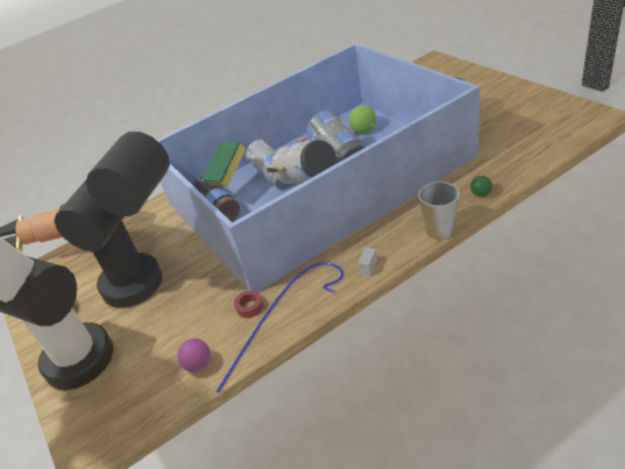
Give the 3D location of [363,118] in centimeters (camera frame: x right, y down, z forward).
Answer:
(12.2, -28.2, 138.7)

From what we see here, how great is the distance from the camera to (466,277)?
1.96m

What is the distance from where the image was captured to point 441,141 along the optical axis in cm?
119.6

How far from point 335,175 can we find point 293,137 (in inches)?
17.29

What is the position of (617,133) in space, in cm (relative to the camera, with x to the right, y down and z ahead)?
(66.5, -22.3, 129.7)

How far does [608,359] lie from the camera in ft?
5.43

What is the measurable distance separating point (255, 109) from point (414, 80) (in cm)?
37.7

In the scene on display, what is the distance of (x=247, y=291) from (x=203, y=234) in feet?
0.66

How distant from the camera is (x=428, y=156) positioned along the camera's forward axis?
119.6cm

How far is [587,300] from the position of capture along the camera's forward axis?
181.4 centimetres

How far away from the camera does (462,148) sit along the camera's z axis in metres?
1.25

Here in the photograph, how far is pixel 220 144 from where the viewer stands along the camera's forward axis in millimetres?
1264

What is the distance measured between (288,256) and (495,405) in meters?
0.86

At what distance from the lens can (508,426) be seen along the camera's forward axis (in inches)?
61.08

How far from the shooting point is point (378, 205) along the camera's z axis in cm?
117.7

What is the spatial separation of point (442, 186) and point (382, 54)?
0.45 m

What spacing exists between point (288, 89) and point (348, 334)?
0.84m

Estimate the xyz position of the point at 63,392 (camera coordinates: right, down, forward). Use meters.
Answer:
(-0.438, 0.278, 0.979)
